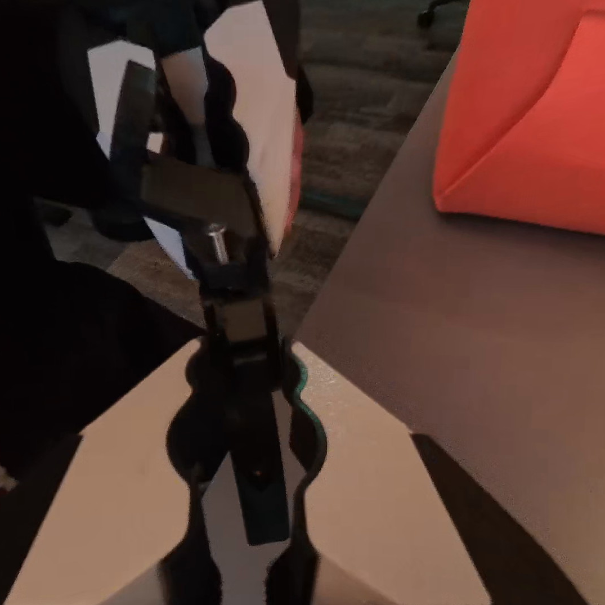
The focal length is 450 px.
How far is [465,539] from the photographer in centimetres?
6.9

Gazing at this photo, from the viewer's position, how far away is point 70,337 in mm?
323

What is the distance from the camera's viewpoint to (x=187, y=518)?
6.8 centimetres

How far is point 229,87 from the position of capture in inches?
7.24

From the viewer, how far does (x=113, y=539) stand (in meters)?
0.06

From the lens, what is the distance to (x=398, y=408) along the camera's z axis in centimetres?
30.6

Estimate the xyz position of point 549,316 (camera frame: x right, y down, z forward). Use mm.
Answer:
(178, 17, 362)

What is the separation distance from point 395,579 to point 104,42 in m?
0.21

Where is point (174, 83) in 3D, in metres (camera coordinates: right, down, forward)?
(-0.057, -0.088, 0.210)

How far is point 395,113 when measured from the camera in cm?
204.3

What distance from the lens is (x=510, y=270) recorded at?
39.5cm

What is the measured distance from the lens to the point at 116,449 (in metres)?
0.08

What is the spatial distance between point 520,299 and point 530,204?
7.2cm

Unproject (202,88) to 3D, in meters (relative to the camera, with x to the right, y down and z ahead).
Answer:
(-0.045, -0.087, 0.213)
